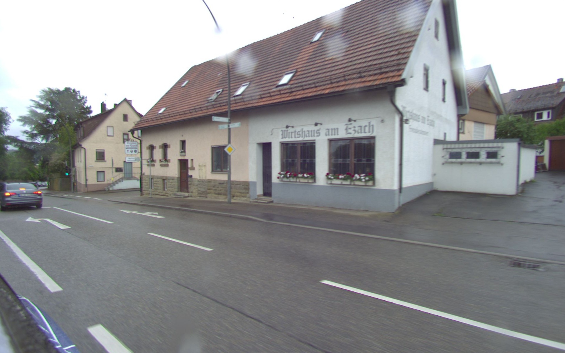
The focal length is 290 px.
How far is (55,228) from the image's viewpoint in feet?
30.2

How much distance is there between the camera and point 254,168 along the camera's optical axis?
14.8 meters

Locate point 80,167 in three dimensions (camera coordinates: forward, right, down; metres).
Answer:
(36.05, -24.26, -0.92)

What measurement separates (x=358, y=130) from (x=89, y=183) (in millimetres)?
33943

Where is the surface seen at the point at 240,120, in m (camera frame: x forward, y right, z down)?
(15.40, -1.99, -2.81)

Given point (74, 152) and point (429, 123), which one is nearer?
point (429, 123)

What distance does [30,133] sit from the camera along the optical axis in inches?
2046

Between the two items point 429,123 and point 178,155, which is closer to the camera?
point 429,123

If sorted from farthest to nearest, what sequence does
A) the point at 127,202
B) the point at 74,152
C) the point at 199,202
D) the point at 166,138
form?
the point at 74,152, the point at 166,138, the point at 127,202, the point at 199,202

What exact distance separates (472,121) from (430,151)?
801 centimetres

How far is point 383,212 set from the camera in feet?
33.9

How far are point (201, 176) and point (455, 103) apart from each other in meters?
15.4

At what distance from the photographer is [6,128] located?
209ft

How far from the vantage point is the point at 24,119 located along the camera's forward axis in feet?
164

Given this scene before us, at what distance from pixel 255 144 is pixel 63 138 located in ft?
148

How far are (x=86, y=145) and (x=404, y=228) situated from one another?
35798mm

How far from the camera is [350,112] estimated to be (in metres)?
11.2

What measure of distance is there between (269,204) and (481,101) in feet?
51.9

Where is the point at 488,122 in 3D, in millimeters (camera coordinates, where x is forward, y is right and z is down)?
(19731, 14147, -3467)

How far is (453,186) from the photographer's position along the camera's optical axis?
43.7ft

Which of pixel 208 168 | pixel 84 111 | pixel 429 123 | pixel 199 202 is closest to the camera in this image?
pixel 429 123

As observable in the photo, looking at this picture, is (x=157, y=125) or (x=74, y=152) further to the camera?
(x=74, y=152)

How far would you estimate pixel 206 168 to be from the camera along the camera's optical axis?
1764 centimetres
